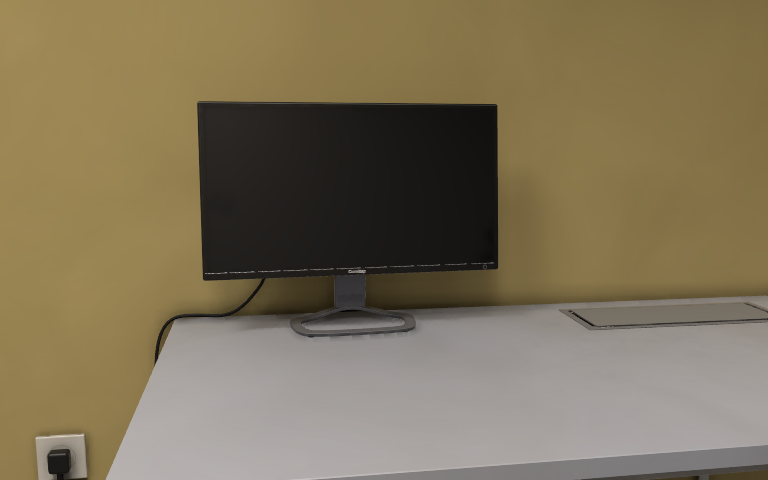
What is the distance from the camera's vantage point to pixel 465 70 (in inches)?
52.09

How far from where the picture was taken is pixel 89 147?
48.74 inches

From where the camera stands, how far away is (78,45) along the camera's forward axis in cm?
120.9

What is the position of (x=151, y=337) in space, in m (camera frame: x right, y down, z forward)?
(-0.419, 0.176, 1.307)

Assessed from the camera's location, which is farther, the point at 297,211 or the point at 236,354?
the point at 297,211

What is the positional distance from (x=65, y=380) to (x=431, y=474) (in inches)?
32.54

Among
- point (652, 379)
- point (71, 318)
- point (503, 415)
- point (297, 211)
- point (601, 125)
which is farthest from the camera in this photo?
point (601, 125)

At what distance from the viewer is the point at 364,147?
3.956ft

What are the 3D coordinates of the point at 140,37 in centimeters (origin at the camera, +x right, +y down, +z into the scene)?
(-41.0, -34.1, 122.3)

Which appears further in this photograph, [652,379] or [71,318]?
[71,318]

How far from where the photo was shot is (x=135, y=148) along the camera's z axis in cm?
125.1

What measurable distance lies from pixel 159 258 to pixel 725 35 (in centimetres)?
114.2

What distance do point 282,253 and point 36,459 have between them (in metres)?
0.605

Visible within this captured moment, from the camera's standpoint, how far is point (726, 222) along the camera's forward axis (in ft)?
4.788

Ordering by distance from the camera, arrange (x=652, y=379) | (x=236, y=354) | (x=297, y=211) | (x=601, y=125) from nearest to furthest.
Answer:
(x=652, y=379)
(x=236, y=354)
(x=297, y=211)
(x=601, y=125)

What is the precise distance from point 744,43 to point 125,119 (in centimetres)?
116.4

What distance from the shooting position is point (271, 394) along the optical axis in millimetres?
945

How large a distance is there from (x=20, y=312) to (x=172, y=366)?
15.50 inches

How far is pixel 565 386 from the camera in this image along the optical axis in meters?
0.978

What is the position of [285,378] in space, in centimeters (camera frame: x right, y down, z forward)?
(-13.6, 19.2, 100.4)

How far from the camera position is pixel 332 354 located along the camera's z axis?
3.633 ft

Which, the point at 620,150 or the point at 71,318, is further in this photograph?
the point at 620,150

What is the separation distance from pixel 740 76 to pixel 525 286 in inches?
23.06
